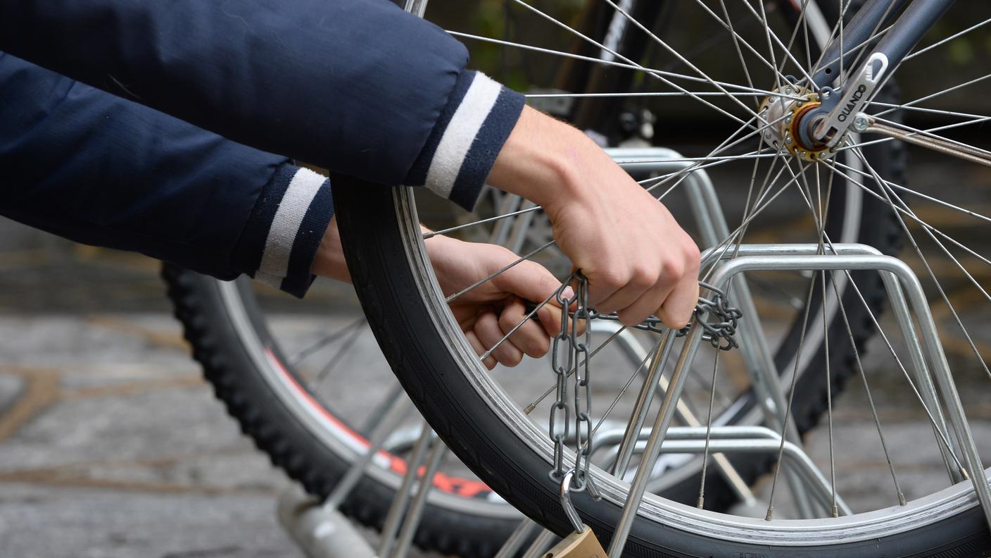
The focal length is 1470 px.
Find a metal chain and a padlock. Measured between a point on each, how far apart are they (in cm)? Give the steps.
Metal chain: at (578, 366), depth ≈ 94.3 cm
Padlock: at (578, 546), depth ≈ 93.6 cm
Offset in the image plane ≈ 11.4 cm
Depth offset = 94.3 − 93.6 = 0.7 cm
Distance = √(offset in the image plane² + depth offset²) = √(11.4² + 0.7²) = 11.4 cm
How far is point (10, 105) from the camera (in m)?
1.072
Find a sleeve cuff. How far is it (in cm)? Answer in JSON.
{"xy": [466, 138], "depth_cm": 85.5}
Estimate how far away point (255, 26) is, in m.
0.836
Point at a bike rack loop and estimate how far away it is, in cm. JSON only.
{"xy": [736, 293], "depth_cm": 120.1}
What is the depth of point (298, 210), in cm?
106.8
